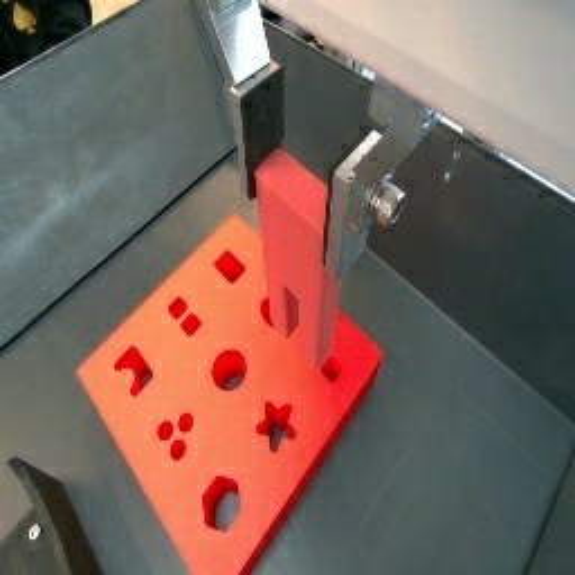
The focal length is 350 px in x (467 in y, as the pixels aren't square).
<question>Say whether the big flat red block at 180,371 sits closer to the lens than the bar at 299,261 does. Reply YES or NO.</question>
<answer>NO</answer>
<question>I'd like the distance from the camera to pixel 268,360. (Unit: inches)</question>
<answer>14 inches</answer>
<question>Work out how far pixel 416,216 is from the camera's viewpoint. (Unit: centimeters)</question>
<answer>40 centimeters</answer>
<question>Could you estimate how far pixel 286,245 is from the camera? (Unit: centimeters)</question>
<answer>15 centimeters</answer>
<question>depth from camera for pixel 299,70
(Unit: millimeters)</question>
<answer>431 millimeters</answer>
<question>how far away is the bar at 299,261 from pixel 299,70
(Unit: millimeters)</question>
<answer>339 millimeters</answer>
